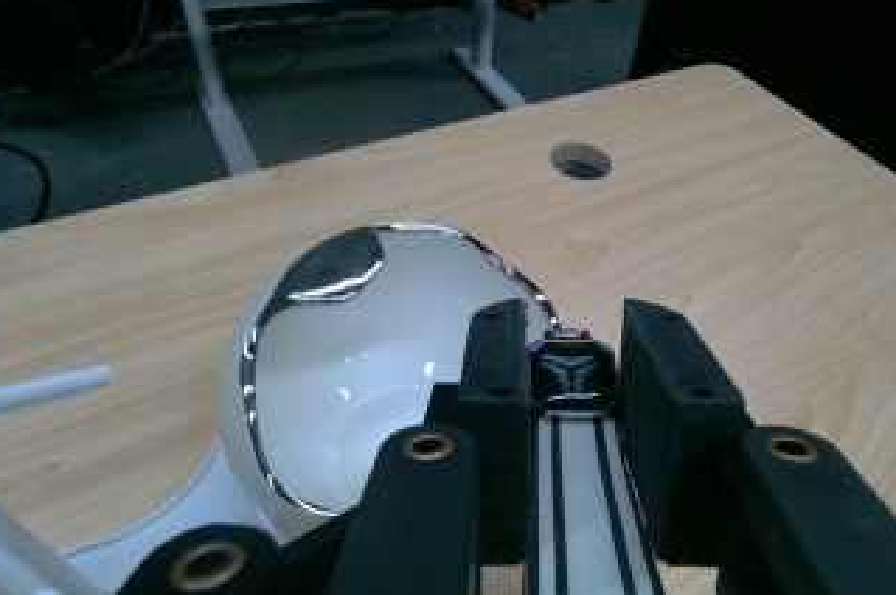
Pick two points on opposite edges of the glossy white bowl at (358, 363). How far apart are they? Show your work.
Actual span ≈ 12.7 cm
Edges: (231, 466), (477, 244)
Span in pixels = √((477 − 231)² + (466 − 244)²) = 331 px
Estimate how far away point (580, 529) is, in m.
0.08
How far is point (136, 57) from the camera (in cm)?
162.7
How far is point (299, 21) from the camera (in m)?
1.93
